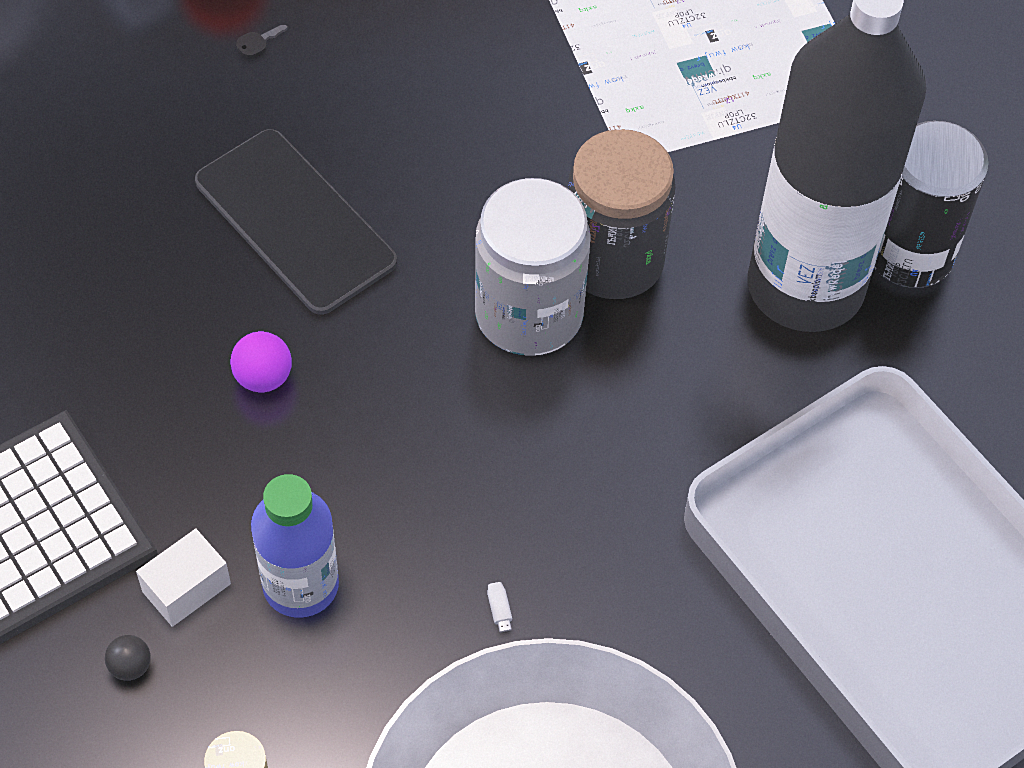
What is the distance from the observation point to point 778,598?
1410 mm

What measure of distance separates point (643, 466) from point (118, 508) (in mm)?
363

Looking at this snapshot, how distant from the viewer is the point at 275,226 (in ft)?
5.093

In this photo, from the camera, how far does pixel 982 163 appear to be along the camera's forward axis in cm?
145.4

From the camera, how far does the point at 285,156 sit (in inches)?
62.44

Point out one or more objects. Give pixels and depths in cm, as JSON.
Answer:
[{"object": "can", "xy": [932, 205], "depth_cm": 145.4}, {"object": "jar", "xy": [624, 210], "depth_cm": 143.9}]

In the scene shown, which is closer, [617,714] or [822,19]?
[617,714]

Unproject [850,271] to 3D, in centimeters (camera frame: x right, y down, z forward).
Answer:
(23.7, -7.9, 146.3)

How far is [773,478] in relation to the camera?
145.8 centimetres

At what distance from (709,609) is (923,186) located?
1.075 ft

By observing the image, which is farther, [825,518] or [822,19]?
[822,19]

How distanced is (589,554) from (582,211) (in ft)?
0.769

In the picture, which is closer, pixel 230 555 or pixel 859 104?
pixel 859 104

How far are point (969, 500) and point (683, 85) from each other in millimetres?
410

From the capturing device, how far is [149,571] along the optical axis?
1.379 metres

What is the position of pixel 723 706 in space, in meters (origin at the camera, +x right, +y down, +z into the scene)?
(0.139, 0.212, 1.373)

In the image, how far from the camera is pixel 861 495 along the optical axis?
1452mm

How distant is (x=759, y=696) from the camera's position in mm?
1377
